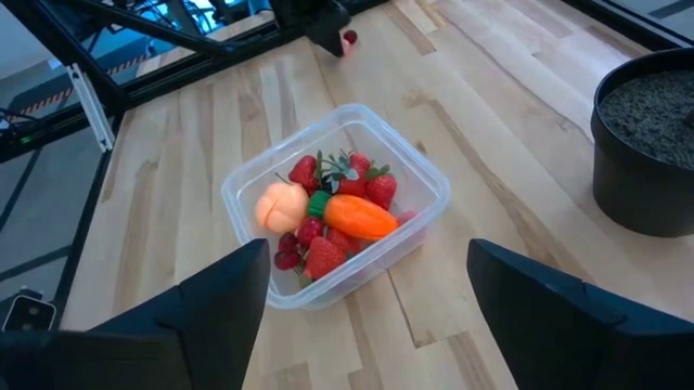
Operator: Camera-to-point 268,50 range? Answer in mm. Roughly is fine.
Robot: around 643 millimetres
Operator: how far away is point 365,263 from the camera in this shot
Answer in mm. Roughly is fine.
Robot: around 257 millimetres
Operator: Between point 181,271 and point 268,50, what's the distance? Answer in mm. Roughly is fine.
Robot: around 437 millimetres
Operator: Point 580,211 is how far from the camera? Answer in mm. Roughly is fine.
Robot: around 300 millimetres
